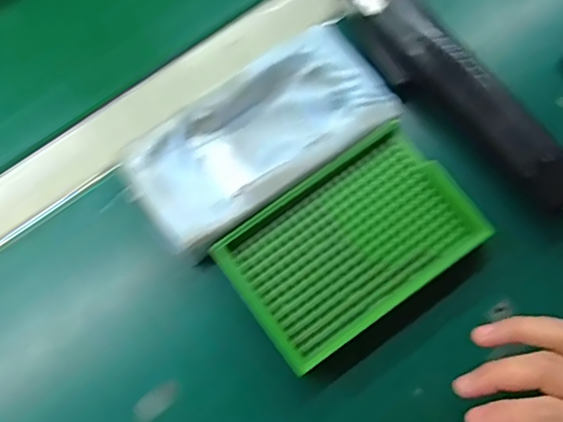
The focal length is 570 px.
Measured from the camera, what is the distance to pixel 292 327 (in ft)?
1.099

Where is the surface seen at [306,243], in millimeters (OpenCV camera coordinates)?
(15, 20, 348)

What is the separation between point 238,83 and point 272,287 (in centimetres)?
13.0

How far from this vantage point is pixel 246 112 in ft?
1.195

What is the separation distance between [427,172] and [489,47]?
13.4 cm

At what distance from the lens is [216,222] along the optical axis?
13.51 inches

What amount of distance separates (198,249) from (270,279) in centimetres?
4.6

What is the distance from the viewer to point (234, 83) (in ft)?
1.190

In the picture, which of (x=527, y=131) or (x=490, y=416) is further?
(x=527, y=131)

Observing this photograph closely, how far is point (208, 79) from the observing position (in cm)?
39.1

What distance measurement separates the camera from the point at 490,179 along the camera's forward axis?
0.359m

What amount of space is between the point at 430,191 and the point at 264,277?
0.114 m

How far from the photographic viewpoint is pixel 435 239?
345mm

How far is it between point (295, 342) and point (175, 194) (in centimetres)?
11.2

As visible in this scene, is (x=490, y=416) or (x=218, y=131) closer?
(x=490, y=416)

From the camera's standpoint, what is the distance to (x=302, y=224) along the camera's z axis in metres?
0.352

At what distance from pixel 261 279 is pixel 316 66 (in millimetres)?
138

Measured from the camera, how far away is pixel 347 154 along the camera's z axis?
1.171 feet

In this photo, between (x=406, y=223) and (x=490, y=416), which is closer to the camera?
(x=490, y=416)

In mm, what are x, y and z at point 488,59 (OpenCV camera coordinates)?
(154, -112, 427)

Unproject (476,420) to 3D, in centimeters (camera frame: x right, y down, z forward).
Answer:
(9.6, 10.3, 28.3)
